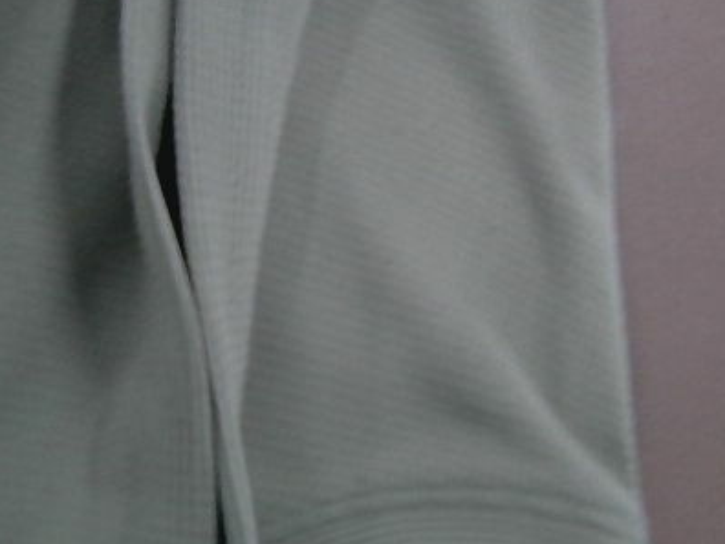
1. How far does the spot at pixel (643, 59) lie from the point of view of this shot? No need to be exact.
0.20 m
2. How far back from the lens is the spot at pixel (683, 405)? No need to be exact.
0.19 m
3. Which of the spot at pixel (636, 383) or the spot at pixel (132, 348) is the shorter distance from the camera?
the spot at pixel (132, 348)
4. Range to the spot at pixel (403, 337)? No need to be exact.
0.17 m
5. Give me the range from the camera to the spot at pixel (240, 204). No need to be exact.
0.17 m
6. Distance of the spot at pixel (207, 140) from the lens? No need to be exact.
0.17 m
